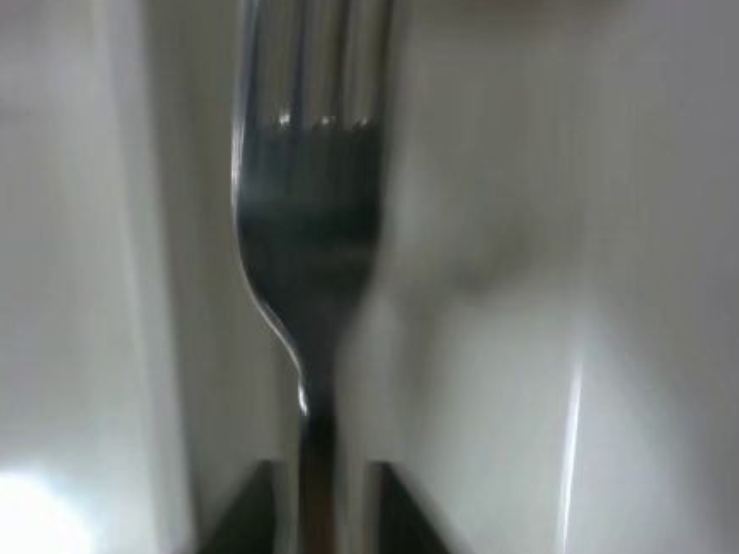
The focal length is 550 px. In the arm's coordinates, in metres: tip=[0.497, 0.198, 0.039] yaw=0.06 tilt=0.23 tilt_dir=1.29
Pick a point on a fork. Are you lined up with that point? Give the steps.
Fork: pixel (310, 184)
Spot straight below the gripper: (307, 393)
Offset right in the image ≈ 0.001 m
Offset up in the image ≈ 0.050 m
Image right, in the arm's axes = (cos(yaw), sin(yaw)) = (cos(0.06), sin(0.06)) = (0.998, 0.060)
Image up, in the arm's axes = (-sin(yaw), cos(yaw)) = (-0.060, 0.998)
Move = offset right × image right + offset up × image up = 0.001 × (0.998, 0.060) + 0.050 × (-0.060, 0.998) = (-0.002, 0.050) m
Target = tip + move = (0.497, 0.198) + (-0.002, 0.050) = (0.495, 0.248) m
Length of the move = √((-0.002)² + 0.050²) = 0.050 m
Lined up (within 0.02 m)? 0.050 ≥ 0.02, so no
